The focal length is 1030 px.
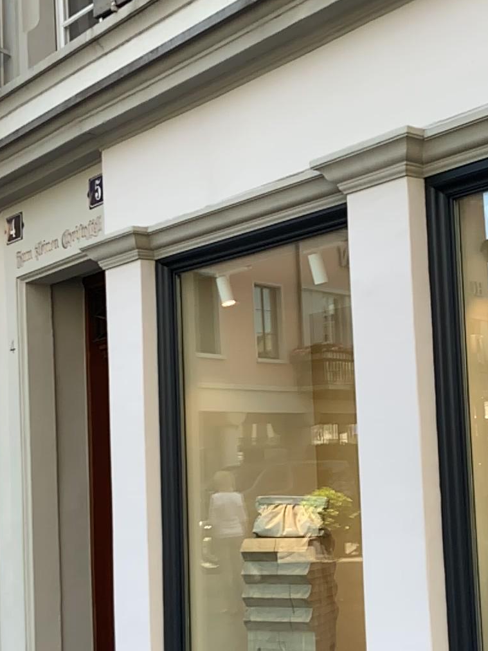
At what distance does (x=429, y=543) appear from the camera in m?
3.41

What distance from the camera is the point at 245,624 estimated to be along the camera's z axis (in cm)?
468

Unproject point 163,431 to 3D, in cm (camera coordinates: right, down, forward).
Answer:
(-37, 50, 480)

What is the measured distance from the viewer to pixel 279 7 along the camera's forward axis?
386 cm

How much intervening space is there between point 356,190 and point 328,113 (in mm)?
349

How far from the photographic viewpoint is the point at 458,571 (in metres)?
3.47

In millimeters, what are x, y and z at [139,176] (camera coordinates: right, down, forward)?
(-486, -700, 4913)

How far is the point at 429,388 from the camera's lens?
3490 mm

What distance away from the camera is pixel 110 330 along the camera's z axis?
5029mm

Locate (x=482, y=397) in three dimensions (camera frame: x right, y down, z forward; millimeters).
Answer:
(859, 262, 3648)

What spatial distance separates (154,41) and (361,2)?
3.70 ft

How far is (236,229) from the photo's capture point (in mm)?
4377

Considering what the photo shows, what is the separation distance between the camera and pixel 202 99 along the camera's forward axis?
4534 mm

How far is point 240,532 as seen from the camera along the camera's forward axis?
4.80 meters
